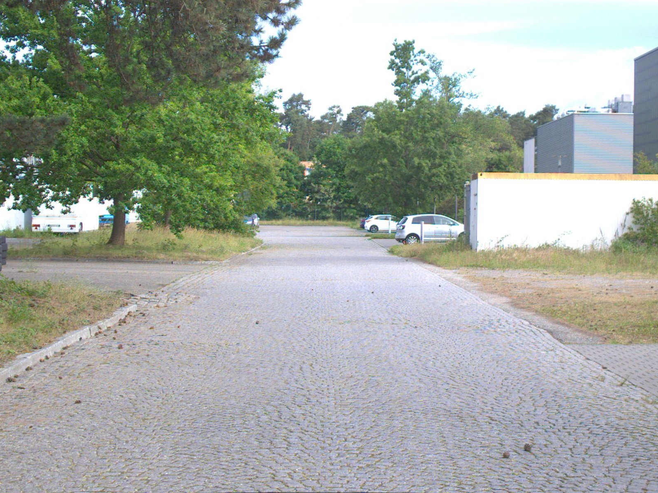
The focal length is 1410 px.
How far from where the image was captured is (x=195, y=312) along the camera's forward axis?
22.3m

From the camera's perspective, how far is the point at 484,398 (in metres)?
11.9

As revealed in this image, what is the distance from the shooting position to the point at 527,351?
1617cm

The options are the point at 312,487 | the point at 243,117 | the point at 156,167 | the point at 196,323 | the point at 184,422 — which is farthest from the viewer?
the point at 243,117

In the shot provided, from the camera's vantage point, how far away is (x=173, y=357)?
603 inches

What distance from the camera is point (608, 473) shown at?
28.5 feet

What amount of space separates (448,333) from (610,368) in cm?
394

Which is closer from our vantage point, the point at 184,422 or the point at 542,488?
the point at 542,488

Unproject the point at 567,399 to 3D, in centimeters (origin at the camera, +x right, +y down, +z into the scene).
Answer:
(203, 129, 1207)

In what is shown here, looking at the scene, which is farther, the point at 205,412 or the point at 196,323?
the point at 196,323

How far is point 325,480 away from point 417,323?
1192cm

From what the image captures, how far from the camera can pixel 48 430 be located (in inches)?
400

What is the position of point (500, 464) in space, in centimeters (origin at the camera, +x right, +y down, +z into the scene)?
(108, 136, 886)

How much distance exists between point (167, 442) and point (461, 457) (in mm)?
1997

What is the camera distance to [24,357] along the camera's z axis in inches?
545

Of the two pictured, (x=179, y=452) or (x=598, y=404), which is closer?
(x=179, y=452)

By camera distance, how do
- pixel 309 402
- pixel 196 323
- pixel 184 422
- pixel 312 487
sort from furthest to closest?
pixel 196 323 → pixel 309 402 → pixel 184 422 → pixel 312 487

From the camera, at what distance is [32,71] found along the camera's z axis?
45313 millimetres

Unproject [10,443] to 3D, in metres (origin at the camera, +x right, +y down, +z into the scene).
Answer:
(-2.19, 1.35, 9.64)

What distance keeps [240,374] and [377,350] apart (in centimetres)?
283

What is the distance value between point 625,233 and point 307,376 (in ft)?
105

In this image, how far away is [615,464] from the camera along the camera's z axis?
29.8ft

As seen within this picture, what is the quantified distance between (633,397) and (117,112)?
3240cm
